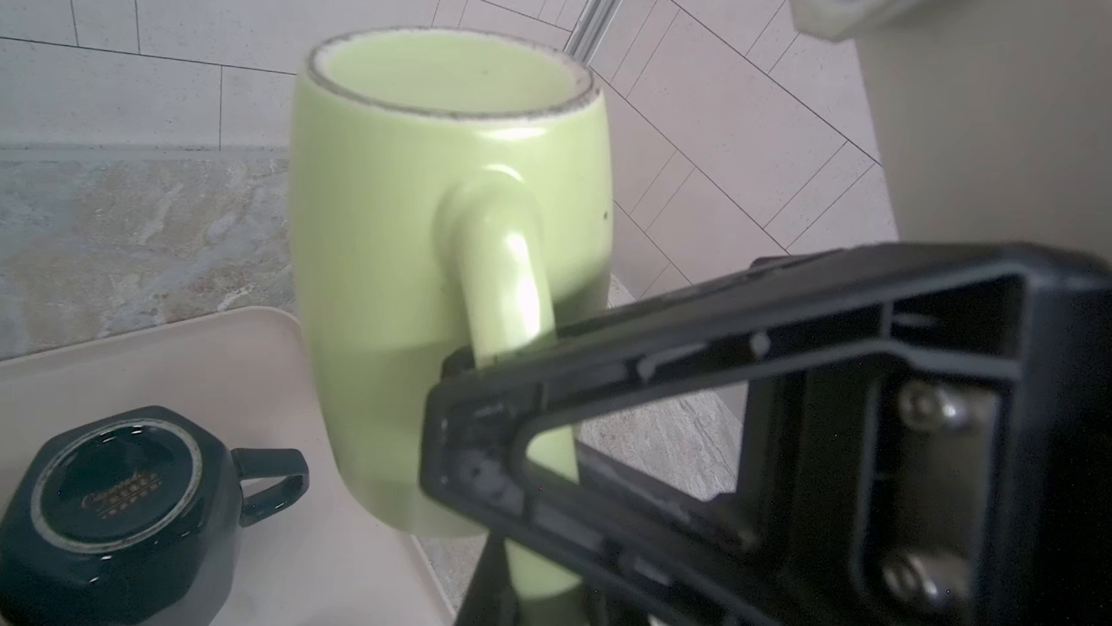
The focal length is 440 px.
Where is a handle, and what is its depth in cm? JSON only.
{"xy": [285, 468], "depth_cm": 23.3}
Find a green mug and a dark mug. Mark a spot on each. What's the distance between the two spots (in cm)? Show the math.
Green mug: pixel (449, 169), depth ≈ 6.5 cm
Dark mug: pixel (130, 509), depth ≈ 15.9 cm
Offset in the image plane ≈ 16.5 cm
Depth offset = 15.9 - 6.5 = 9.4 cm
Distance = √(offset in the image plane² + depth offset²) = √(16.5² + 9.4²) = 19.0 cm
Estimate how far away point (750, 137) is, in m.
0.582
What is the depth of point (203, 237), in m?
0.371
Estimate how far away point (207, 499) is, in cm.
17.2
